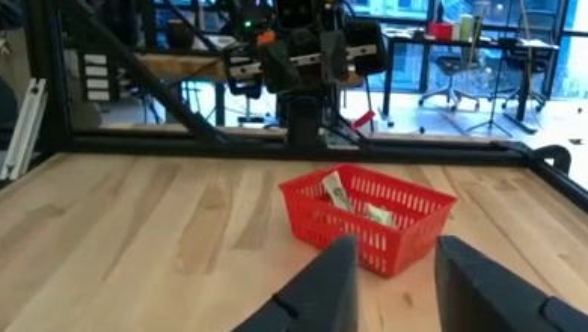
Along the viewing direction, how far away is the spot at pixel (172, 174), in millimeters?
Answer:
696 millimeters
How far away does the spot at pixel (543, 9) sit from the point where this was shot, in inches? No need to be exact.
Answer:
160 inches
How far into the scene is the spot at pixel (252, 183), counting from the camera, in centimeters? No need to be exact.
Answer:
67 centimeters
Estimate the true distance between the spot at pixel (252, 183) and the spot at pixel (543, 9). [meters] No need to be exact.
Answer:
4.30 meters
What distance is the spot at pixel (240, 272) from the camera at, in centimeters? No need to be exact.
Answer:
46 centimeters
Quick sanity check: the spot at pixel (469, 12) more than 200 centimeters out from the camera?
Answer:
yes
